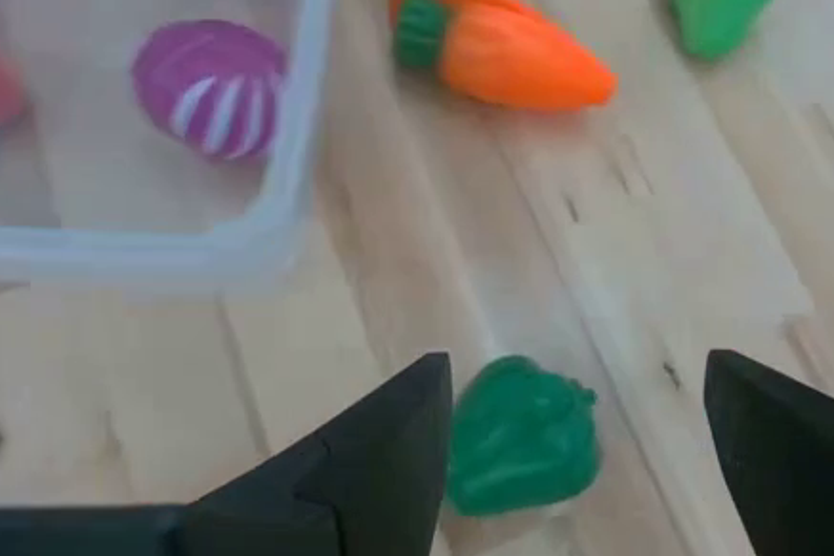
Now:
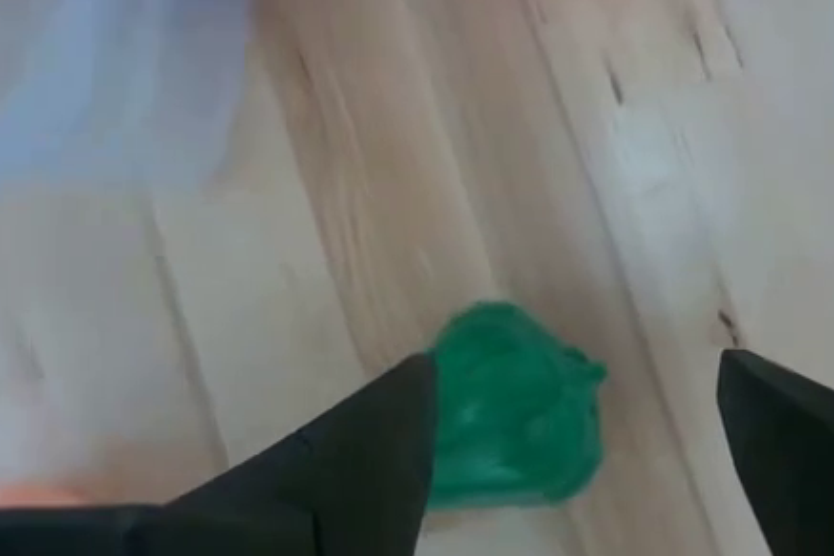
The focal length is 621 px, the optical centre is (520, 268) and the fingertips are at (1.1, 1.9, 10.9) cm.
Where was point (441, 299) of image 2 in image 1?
[459, 364]
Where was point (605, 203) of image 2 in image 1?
[573, 289]
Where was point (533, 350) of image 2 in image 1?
[543, 384]
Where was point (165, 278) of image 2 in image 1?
[233, 358]
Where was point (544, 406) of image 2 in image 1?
[555, 425]
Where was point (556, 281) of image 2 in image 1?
[544, 344]
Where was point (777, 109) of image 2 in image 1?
[680, 224]
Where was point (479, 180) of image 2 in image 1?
[481, 278]
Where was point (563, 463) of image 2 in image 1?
[572, 469]
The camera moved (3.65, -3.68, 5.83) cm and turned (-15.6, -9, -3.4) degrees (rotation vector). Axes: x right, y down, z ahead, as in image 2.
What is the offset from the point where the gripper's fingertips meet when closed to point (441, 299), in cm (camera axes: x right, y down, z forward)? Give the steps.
Same point in image 1: (459, 364)
Lens distortion: small
With the camera's turn undone = (459, 364) rotated by (15.6, 9, 3.4) degrees = (557, 193)
Shift in x = 557 - 441 = 116 px
Pixels from centre = 557 - 520 = 37 px
Depth = (focal length × move right - pixels from centre × move ahead) / shift = (621 × 3.65 - 37 × 5.83) / 116 = (2266.65 - 215.71) / 116 = 2050.94 / 116 = 17.7 cm
Right of the camera = (x - centre x) × depth / focal length = (441 - 520) × 17.7 / 621 = -2.3 cm
Down from the camera = (y - centre y) × depth / focal length = (299 - 268) × 17.7 / 621 = 0.9 cm
From the fingertips = (right, down, depth) - fingertips = (-2.3, 0.9, 17.7) - (1.1, 1.9, 10.9) = (-3.4, -1.0, 6.8) cm
Would closing now pinch that exact spot? no
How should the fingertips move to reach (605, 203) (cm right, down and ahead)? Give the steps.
Same point in image 1: (573, 289)
Lens distortion: small
With the camera's turn undone = (573, 289) rotated by (15.6, 9, 3.4) degrees = (681, 121)
Shift in y = 121 - 203 = -82 px
Pixels from centre = 121 - 268 = -147 px
Depth = (focal length × move down - pixels from centre × move ahead) / shift = (621 × (-3.68) - (-147) × 5.83) / (-82) = (-2285.28 - (-857.01)) / (-82) = -1428.27 / (-82) = 17.4 cm
Right of the camera = (x - centre x) × depth / focal length = (605 - 520) × 17.4 / 621 = 2.4 cm
Down from the camera = (y - centre y) × depth / focal length = (203 - 268) × 17.4 / 621 = -1.8 cm
From the fingertips = (right, down, depth) - fingertips = (2.4, -1.8, 17.4) - (1.1, 1.9, 10.9) = (1.3, -3.7, 6.5) cm
Would closing now pinch that exact spot? no
